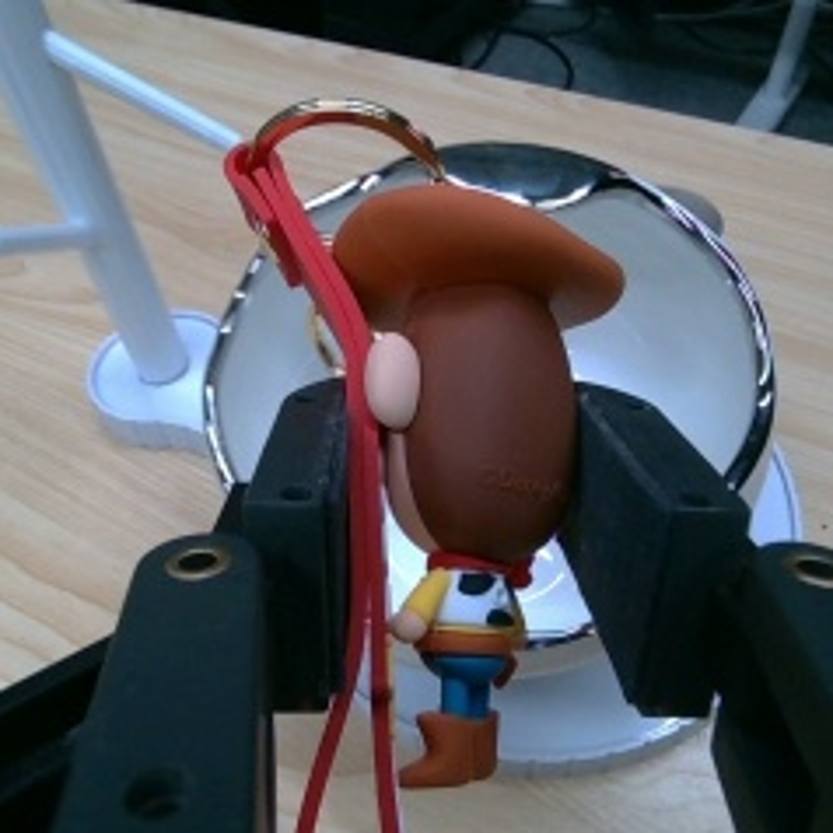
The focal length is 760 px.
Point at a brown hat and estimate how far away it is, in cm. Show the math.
Pixel: (435, 236)
Endpoints: (337, 258), (603, 253)
Apparent size = √((603 − 337)² + (258 − 253)²) = 266 px
Actual size ≈ 3.4 cm
Distance from the camera = focal length × actual size ÷ apparent size = 760 × 3.4 ÷ 266 = 9.7 cm
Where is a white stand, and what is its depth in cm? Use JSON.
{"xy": [148, 372], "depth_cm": 28.1}
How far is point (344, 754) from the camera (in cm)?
21.1
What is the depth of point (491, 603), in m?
0.086
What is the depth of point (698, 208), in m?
0.339
